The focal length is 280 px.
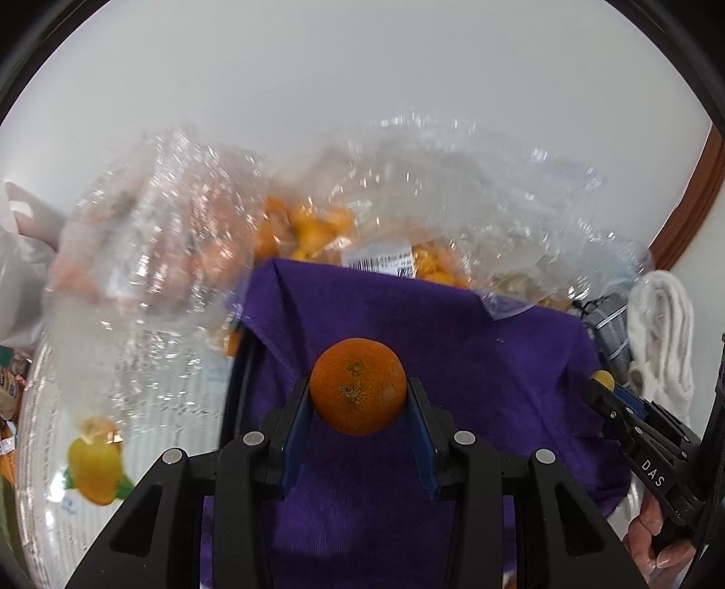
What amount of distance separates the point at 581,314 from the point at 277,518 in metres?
0.40

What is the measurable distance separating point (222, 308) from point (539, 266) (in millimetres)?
273

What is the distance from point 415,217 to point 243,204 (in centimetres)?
13.2

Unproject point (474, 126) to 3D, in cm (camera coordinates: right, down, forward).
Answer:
(9.5, -15.5, 17.6)

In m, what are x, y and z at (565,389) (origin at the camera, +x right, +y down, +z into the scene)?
(0.207, 0.074, 0.215)

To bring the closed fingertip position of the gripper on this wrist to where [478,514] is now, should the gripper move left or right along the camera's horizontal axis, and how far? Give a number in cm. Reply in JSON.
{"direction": "right", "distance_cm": 2.8}

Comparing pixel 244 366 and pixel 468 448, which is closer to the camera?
pixel 468 448

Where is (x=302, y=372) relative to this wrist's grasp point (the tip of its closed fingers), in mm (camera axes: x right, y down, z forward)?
(-35, 1, 40)

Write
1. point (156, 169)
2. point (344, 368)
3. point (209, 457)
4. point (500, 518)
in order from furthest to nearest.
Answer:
point (156, 169) > point (344, 368) > point (209, 457) > point (500, 518)

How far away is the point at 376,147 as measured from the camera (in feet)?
0.66

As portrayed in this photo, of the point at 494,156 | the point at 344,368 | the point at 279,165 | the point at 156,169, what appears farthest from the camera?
the point at 279,165

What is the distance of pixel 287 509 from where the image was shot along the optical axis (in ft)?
0.41

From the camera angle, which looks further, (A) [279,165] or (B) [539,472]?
(A) [279,165]

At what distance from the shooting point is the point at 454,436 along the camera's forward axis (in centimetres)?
7.8

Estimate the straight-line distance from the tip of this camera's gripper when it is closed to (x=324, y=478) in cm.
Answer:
6.3

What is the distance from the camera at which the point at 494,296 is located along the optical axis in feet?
0.70

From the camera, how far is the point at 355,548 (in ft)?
0.39

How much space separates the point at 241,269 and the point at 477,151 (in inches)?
8.36

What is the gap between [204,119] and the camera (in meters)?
0.18

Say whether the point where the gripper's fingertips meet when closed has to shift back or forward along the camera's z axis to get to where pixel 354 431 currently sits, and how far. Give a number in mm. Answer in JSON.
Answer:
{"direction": "back", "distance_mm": 26}

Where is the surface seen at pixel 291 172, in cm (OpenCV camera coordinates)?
(-5.8, -12.3, 21.3)

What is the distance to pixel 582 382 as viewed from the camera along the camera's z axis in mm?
212

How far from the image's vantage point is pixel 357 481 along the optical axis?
0.14 meters

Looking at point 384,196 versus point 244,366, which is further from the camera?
point 384,196

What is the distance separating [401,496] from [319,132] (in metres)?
0.28

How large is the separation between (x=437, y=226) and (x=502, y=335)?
4.49 inches

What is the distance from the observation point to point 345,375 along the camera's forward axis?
0.10m
